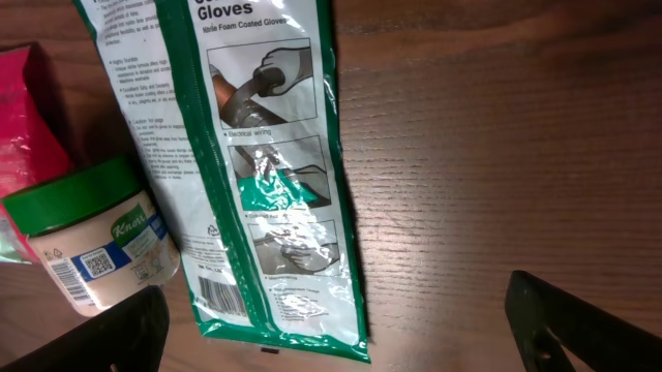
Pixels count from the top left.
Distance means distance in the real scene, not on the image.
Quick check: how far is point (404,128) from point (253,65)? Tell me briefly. I'd say 0.079 meters.
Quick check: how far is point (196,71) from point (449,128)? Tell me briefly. I'd say 0.128 meters.
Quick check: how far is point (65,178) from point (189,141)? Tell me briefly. I'd say 0.071 meters.
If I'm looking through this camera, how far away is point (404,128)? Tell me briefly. Close to 0.169 meters.
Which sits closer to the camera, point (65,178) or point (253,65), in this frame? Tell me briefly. Pretty sure it's point (253,65).
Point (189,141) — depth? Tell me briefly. It's 0.185 meters away.
